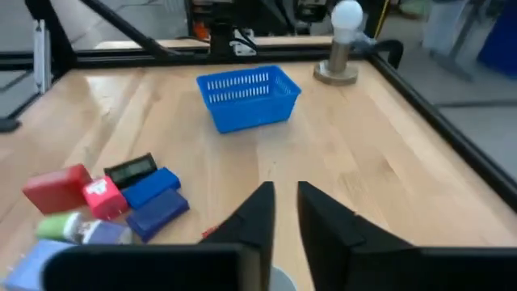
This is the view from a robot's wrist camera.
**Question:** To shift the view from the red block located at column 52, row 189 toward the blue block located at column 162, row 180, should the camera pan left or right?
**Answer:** right

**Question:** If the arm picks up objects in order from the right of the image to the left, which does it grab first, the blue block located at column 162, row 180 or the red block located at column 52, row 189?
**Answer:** the blue block

